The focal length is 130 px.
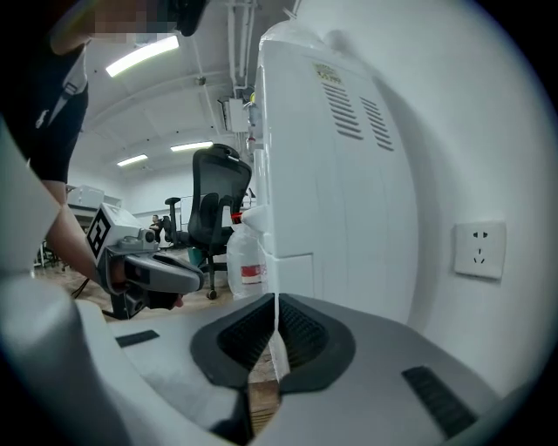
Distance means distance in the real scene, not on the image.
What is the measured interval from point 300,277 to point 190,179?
16.577 ft

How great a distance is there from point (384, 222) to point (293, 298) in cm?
16.0

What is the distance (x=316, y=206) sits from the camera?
0.435 feet

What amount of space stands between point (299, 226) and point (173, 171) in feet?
18.058

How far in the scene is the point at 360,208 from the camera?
0.478 ft

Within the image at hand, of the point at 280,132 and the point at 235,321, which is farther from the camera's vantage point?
the point at 280,132

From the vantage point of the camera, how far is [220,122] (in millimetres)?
2403

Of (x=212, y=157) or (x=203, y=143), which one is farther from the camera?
(x=203, y=143)

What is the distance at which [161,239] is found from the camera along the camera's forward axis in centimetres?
315.7

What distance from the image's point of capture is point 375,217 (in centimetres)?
15.1

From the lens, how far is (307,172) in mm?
132

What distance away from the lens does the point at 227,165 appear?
0.870 meters

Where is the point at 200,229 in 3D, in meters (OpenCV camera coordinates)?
(-0.514, 0.026, 0.797)

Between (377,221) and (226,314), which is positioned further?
(377,221)

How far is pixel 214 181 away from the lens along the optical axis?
33.03 inches

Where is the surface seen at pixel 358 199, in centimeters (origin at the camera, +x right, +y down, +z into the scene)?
(9.7, -3.3, 14.6)

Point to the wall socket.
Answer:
(479, 248)

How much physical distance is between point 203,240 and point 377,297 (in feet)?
2.970
